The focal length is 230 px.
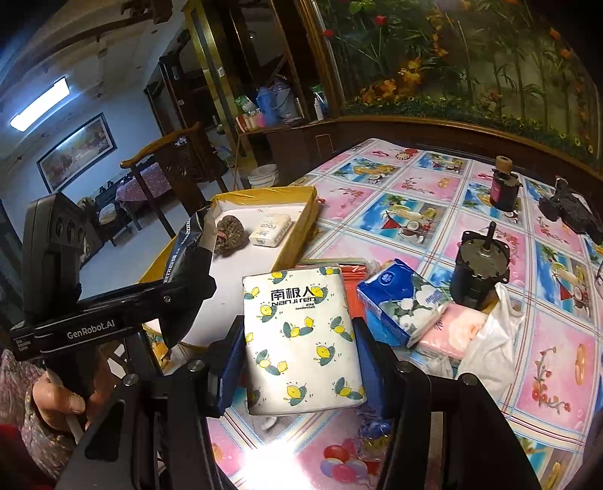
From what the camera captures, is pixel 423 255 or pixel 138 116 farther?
pixel 138 116

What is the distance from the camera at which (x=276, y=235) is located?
13.77 inches

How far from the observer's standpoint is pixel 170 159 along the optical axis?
928mm

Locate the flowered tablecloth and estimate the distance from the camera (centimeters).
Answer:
(415, 196), 37.8 centimeters

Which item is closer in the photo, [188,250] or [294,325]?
[294,325]

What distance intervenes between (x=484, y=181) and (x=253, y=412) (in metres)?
0.569

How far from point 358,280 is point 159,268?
319 mm

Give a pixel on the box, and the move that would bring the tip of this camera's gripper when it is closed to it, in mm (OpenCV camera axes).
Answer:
[302, 219], offset (5, -97, 205)

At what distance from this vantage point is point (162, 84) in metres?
2.794

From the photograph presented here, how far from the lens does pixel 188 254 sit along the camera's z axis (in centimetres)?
16.3

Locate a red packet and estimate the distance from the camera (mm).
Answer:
[352,275], 245 mm

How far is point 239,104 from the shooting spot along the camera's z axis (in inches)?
68.20

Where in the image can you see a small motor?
[479, 264]

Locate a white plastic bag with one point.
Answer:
(494,339)

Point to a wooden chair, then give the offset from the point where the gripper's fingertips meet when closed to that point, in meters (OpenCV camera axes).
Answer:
[166,170], offset (-0.642, -0.476, 0.808)

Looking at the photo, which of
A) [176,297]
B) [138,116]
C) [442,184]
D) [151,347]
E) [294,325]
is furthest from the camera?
[138,116]

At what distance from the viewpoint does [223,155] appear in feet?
11.416

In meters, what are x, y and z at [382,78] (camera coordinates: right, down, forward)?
(0.502, -1.081, 0.988)

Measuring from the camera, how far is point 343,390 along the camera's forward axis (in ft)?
0.289

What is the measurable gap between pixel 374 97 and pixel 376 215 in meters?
1.246

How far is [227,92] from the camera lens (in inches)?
67.03

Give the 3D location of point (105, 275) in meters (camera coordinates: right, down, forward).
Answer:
(-2.570, 0.205, 2.297)
